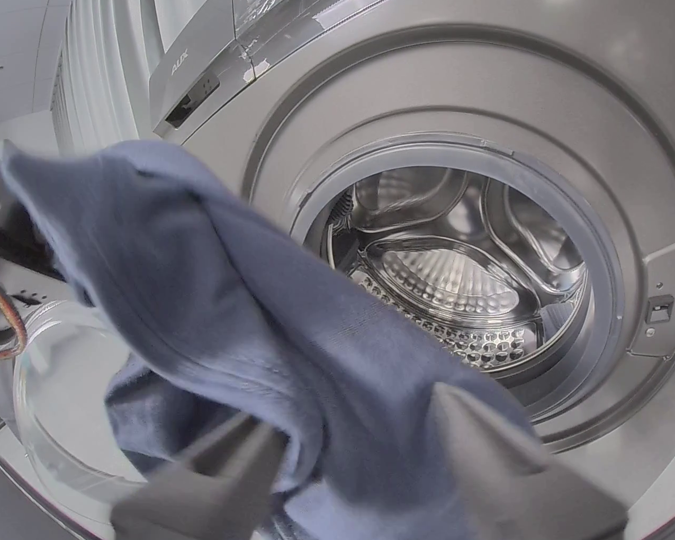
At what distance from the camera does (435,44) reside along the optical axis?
0.422ft

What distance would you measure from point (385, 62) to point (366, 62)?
0.015 metres

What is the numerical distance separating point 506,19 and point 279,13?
160 mm

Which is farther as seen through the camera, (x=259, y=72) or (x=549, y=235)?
(x=549, y=235)

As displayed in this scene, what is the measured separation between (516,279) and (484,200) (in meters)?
0.169

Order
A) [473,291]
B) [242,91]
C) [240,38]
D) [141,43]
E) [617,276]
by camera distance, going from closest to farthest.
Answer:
[617,276] → [240,38] → [242,91] → [473,291] → [141,43]

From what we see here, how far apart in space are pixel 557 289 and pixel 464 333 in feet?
0.633

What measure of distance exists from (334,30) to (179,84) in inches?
8.02

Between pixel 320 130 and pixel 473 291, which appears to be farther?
pixel 473 291

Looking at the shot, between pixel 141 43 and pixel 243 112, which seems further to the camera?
pixel 141 43

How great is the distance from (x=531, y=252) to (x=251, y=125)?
1.537 ft

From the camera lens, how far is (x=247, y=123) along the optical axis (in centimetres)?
23.0

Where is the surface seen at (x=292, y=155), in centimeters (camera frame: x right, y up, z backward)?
(-4.2, 10.2, -23.3)

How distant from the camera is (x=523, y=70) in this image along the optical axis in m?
0.112

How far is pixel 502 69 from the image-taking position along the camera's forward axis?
11.8 cm

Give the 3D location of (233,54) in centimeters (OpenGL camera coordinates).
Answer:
(-9.7, 18.6, -19.3)

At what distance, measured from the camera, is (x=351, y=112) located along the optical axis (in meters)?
0.185

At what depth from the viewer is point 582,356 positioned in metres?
0.176

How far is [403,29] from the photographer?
13.0 cm

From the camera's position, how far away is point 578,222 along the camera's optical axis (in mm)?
134

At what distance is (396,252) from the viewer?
1.898 feet

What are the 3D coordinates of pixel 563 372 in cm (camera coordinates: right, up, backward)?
(21.2, -10.5, -20.6)

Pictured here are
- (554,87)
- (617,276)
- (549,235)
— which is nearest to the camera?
(554,87)
